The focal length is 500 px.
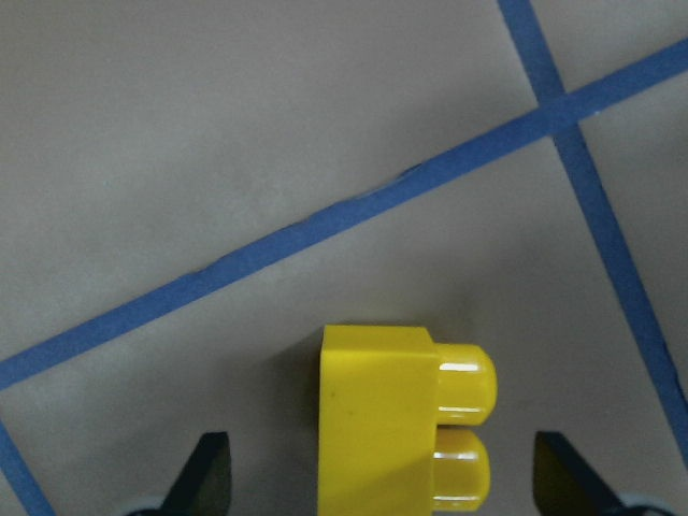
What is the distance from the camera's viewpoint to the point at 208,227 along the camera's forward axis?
0.593 ft

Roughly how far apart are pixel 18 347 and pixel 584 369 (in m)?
0.21

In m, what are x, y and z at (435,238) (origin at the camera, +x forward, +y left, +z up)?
(0.180, -0.032, 0.008)

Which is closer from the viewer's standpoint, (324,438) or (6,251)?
(324,438)

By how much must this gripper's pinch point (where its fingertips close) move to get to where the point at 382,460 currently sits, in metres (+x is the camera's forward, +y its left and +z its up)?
(-0.001, 0.001, -0.007)

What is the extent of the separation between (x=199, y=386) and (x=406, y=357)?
84mm

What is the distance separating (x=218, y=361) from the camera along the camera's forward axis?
18.8cm

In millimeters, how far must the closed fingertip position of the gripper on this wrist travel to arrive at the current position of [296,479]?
55

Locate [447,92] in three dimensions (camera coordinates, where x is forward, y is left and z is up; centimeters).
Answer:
(17.3, -3.5, 5.8)

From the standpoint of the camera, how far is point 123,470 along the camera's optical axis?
0.637 ft

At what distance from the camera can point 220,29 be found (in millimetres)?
171

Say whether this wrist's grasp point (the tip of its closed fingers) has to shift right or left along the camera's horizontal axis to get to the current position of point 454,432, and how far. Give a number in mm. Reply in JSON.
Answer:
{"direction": "right", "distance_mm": 25}

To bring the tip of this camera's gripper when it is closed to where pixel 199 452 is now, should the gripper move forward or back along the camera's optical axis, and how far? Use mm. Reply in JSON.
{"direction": "back", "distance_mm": 29}

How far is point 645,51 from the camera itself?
0.17 metres

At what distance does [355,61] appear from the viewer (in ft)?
0.56

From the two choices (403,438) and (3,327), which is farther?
(3,327)

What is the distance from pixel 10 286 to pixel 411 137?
0.16m

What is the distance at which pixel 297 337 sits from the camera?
0.611 feet

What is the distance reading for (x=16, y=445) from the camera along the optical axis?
193mm

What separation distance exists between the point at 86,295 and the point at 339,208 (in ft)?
0.33

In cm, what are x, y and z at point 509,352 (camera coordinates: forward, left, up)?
(18.6, -6.0, -3.4)

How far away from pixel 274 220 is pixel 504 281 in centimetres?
8.6

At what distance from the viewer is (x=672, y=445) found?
7.49 inches
